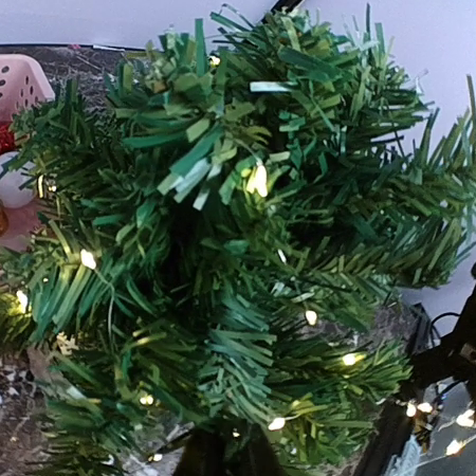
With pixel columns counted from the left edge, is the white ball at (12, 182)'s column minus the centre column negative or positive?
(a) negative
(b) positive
a
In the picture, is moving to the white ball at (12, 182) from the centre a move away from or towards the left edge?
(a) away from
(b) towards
b
